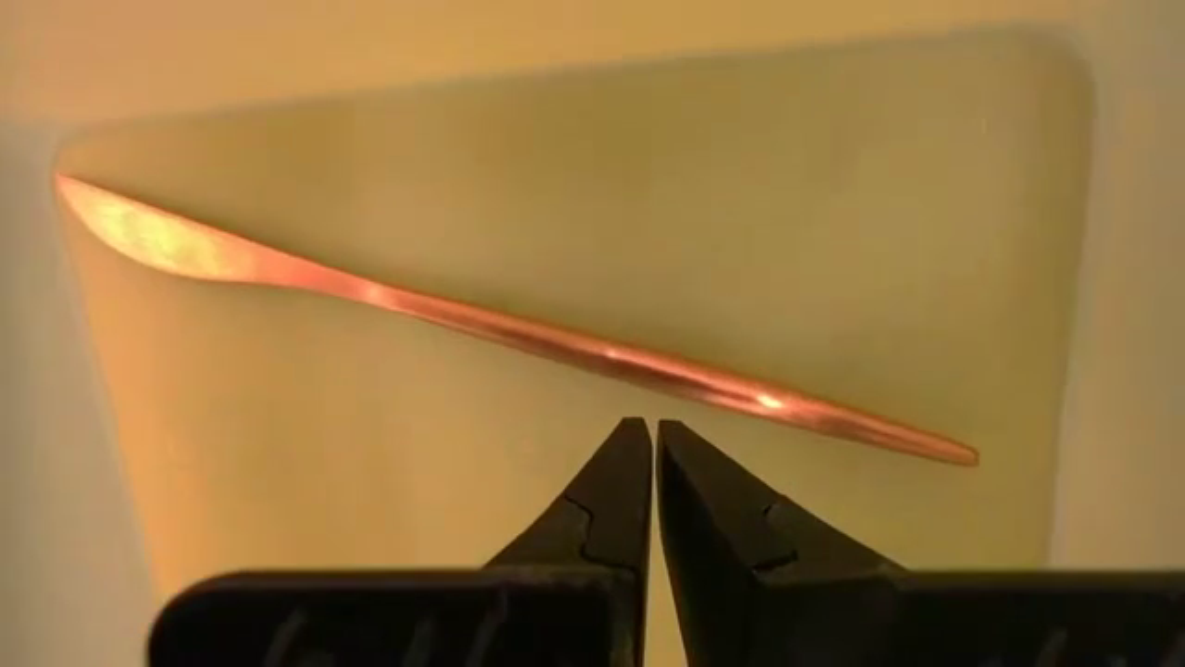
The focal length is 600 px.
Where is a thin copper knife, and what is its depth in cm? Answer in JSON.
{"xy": [519, 334], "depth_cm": 14.3}
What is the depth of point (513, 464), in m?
0.153
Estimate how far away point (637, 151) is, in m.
0.131
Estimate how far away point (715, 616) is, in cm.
7.0
